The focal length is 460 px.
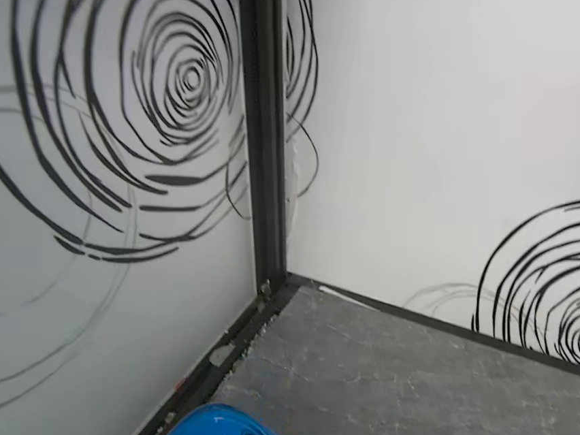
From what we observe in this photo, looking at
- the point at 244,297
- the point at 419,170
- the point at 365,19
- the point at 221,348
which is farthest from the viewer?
the point at 244,297

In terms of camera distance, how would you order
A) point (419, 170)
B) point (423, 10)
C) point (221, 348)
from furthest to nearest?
1. point (221, 348)
2. point (419, 170)
3. point (423, 10)

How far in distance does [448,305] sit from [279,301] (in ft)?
0.697

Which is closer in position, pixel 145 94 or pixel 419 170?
pixel 145 94

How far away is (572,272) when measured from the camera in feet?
1.502

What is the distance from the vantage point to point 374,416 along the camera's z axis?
0.432 meters

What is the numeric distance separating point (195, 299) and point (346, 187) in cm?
20.1

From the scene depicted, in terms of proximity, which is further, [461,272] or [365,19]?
[461,272]

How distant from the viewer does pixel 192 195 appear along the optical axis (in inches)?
19.10

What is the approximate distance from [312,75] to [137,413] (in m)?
0.361

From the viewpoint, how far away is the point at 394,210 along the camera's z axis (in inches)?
21.21

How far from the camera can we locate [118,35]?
376 millimetres

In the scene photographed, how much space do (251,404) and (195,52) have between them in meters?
0.300

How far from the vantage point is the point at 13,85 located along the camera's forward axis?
0.324 m

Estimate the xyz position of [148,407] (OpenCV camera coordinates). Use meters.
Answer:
(-0.129, 0.175, 0.498)

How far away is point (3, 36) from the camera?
0.313 metres

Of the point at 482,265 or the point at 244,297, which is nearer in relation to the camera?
the point at 482,265

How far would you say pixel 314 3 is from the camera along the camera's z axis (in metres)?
0.491

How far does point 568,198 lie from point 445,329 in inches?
8.58

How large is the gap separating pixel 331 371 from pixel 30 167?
0.966 ft

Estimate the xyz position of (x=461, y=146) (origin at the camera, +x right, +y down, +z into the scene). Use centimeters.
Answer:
(18.3, -7.2, 46.8)

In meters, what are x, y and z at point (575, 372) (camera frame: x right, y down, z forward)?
(0.329, 0.170, 0.457)

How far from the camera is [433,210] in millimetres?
513
